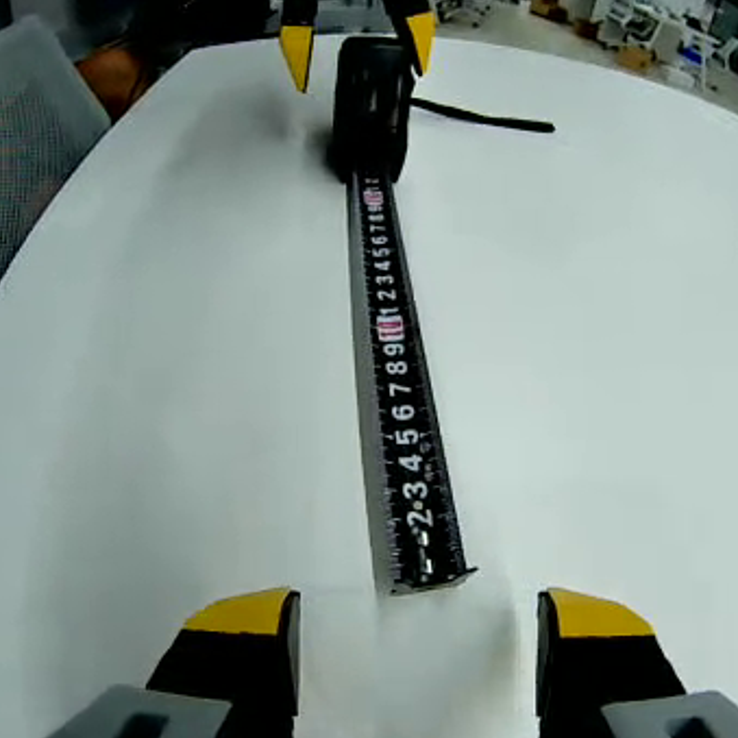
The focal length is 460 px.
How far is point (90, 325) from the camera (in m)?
0.187
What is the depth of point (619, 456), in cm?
18.1
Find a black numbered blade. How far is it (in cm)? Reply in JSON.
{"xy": [416, 508], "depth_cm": 14.7}
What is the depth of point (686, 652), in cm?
13.2
